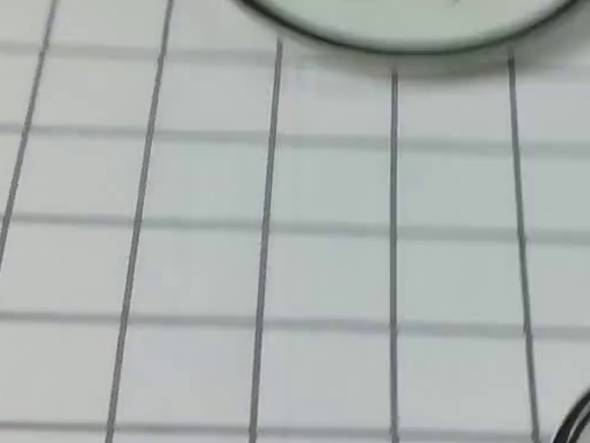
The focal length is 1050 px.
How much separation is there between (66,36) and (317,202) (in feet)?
0.425

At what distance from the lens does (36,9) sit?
0.443 metres

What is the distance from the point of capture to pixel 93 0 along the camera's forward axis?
445 millimetres

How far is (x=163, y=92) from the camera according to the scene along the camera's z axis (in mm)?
422

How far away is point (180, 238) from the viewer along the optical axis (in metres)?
0.390

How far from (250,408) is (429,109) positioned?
14.0 cm

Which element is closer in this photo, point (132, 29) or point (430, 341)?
point (430, 341)

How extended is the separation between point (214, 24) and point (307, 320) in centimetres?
13.9

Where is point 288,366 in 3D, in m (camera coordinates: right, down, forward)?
(-0.002, 0.050, 0.366)

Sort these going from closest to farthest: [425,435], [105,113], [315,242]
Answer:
[425,435] → [315,242] → [105,113]

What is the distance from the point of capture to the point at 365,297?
0.378 meters

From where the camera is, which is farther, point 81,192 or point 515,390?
point 81,192

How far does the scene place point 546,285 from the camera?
0.378 meters

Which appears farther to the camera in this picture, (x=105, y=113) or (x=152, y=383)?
(x=105, y=113)

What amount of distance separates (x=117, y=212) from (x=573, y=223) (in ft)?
0.561

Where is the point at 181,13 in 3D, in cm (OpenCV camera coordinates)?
(-4.7, -8.7, 44.1)

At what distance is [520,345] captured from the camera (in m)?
0.367

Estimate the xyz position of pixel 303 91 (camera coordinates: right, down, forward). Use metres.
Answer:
(0.004, -0.052, 0.421)

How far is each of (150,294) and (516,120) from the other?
159mm

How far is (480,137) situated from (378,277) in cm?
7.4

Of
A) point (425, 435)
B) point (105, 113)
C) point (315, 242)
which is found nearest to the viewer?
point (425, 435)

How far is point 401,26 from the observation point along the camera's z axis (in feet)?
1.412

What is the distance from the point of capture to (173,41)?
434 mm
